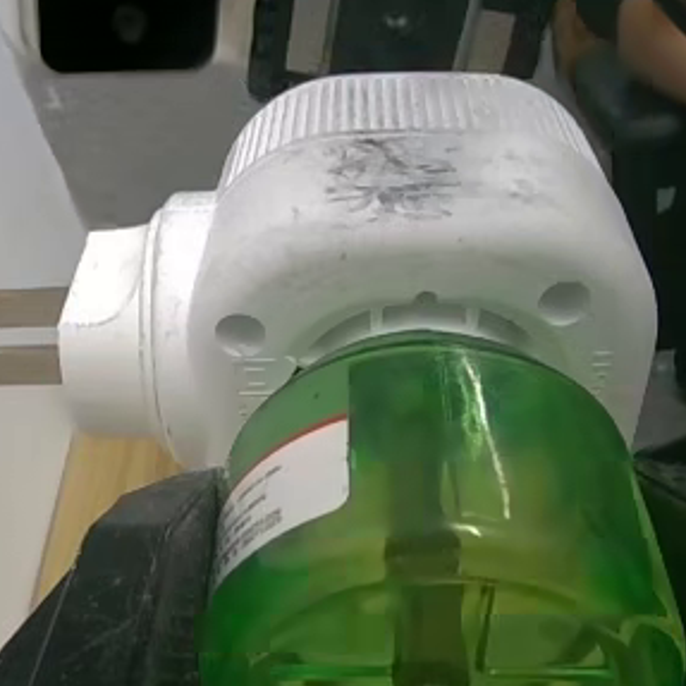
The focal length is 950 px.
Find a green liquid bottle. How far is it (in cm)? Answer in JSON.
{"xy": [438, 632], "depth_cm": 7.4}
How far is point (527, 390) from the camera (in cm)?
8.4
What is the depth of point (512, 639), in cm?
7.4
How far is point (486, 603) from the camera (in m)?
0.072
